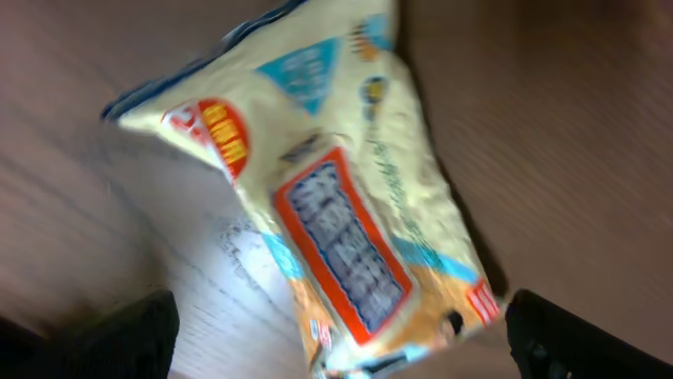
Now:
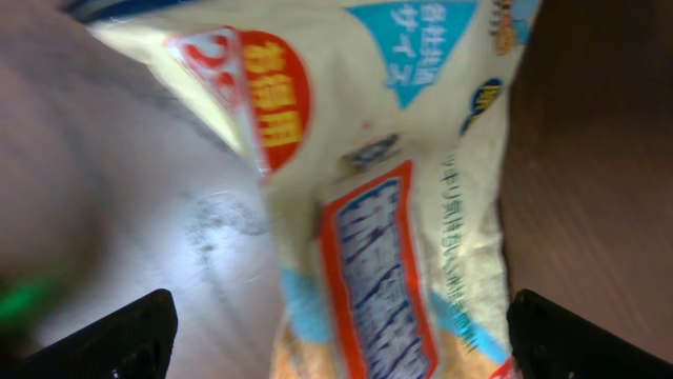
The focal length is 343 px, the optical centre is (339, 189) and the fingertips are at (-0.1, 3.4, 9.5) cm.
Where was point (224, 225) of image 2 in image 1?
[241, 230]
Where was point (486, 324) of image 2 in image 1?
[452, 254]
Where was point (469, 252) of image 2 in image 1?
[418, 200]
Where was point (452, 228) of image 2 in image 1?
[396, 186]
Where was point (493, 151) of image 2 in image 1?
[408, 121]
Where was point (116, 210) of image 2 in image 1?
[162, 238]
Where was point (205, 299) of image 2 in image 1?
[245, 290]
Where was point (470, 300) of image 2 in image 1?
[432, 238]
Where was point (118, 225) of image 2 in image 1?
[166, 249]
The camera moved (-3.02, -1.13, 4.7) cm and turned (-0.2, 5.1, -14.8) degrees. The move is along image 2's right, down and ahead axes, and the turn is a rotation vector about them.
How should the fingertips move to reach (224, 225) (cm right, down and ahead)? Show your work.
In image 1: (241, 230)
Lens distortion: small
Without the rotation = (241, 230) rotated by (0.2, -5.1, 14.8) degrees = (200, 199)
Shift in y = 199 - 225 = -26 px
Pixels from centre = 199 - 189 = 10 px
Depth = (focal length * move down - pixels from centre * move ahead) / shift = (343 * (-1.13) - 10 * 4.7) / (-26) = (-387.59 - 47) / (-26) = -434.59 / (-26) = 16.7 cm
Right of the camera = (x - centre x) * depth / focal length = (224 - 339) * 16.7 / 343 = -5.6 cm
Down from the camera = (y - centre y) * depth / focal length = (225 - 189) * 16.7 / 343 = 1.8 cm
Offset = (right, down, depth) - fingertips = (-5.6, 1.8, 16.7) - (-0.1, 3.4, 9.5) = (-5.5, -1.6, 7.2) cm
Is that point where the fingertips would close? no
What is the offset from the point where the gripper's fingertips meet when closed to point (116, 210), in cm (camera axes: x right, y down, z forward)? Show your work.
In image 1: (162, 238)
Lens distortion: small
Without the rotation = (162, 238) rotated by (0.2, -5.1, 14.8) degrees = (115, 186)
Shift in y = 186 - 210 = -24 px
Pixels from centre = 186 - 189 = -3 px
Depth = (focal length * move down - pixels from centre * move ahead) / shift = (343 * (-1.13) - (-3) * 4.7) / (-24) = (-387.59 - (-14.1)) / (-24) = -373.49 / (-24) = 15.6 cm
Right of the camera ≈ -10.3 cm
Down from the camera ≈ 0.9 cm
Offset = (right, down, depth) - fingertips = (-10.3, 0.9, 15.6) - (-0.1, 3.4, 9.5) = (-10.2, -2.5, 6.1) cm
Is that point where the fingertips would close? no
